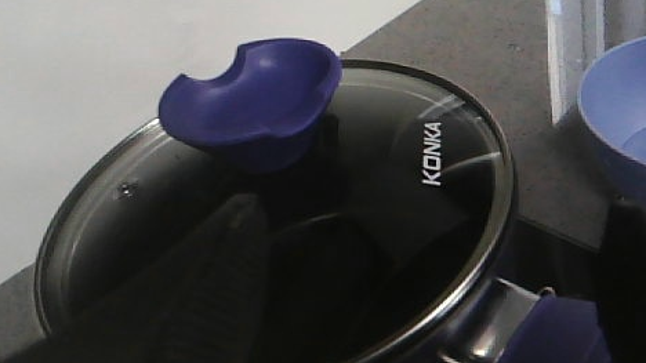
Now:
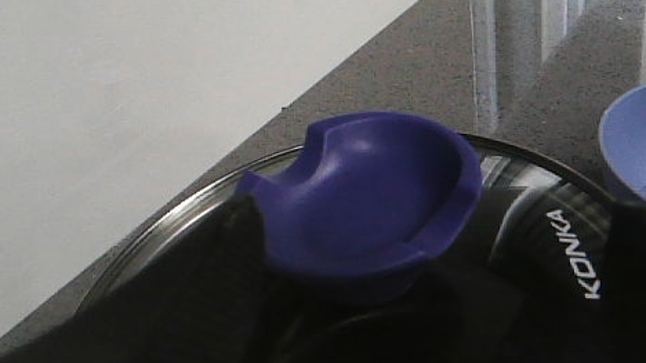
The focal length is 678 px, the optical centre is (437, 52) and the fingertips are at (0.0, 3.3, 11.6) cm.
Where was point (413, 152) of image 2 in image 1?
[300, 69]
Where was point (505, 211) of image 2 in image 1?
[406, 121]
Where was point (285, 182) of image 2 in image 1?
[209, 84]
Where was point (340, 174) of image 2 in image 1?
[247, 81]
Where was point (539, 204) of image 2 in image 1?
[432, 118]
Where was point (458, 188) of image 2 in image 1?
[316, 92]
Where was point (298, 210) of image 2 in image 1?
[211, 103]
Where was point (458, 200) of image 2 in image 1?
[313, 100]
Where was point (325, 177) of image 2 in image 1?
[238, 82]
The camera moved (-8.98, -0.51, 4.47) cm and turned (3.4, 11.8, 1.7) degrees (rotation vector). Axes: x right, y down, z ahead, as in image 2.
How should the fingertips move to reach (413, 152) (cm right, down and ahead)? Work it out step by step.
Same point in image 1: (300, 69)
Lens distortion: small
With the camera's turn undone = (300, 69) rotated by (-3.4, -11.8, -1.7) degrees = (147, 119)
Parallax in x = 147 - 413 = -266 px
Pixels from centre = 147 - 437 = -290 px
Depth = (focal length * move right - pixels from centre * move ahead) / parallax = (678 * (-8.98) - (-290) * 4.47) / (-266) = (-6088.44 - (-1296.3)) / (-266) = -4792.14 / (-266) = 18.0 cm
Right of the camera = (x - centre x) * depth / focal length = (413 - 437) * 18.0 / 678 = -0.6 cm
Down from the camera = (y - centre y) * depth / focal length = (152 - 52) * 18.0 / 678 = 2.7 cm
Offset = (right, down, depth) - fingertips = (-0.6, 2.7, 18.0) - (0.0, 3.3, 11.6) = (-0.6, -0.6, 6.4) cm
Would the fingertips close on that exact spot? no
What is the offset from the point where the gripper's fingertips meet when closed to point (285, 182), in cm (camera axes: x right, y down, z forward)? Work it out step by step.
Same point in image 1: (209, 84)
Lens distortion: small
With the camera's turn undone = (209, 84) rotated by (-3.4, -11.8, -1.7) degrees = (40, 140)
Parallax in x = 40 - 285 = -245 px
Pixels from centre = 40 - 437 = -397 px
Depth = (focal length * move right - pixels from centre * move ahead) / parallax = (678 * (-8.98) - (-397) * 4.47) / (-245) = (-6088.44 - (-1774.59)) / (-245) = -4313.85 / (-245) = 17.6 cm
Right of the camera = (x - centre x) * depth / focal length = (285 - 437) * 17.6 / 678 = -3.9 cm
Down from the camera = (y - centre y) * depth / focal length = (182 - 52) * 17.6 / 678 = 3.4 cm
Offset = (right, down, depth) - fingertips = (-3.9, 3.4, 17.6) - (0.0, 3.3, 11.6) = (-3.9, 0.1, 6.0) cm
Would the fingertips close on that exact spot? no
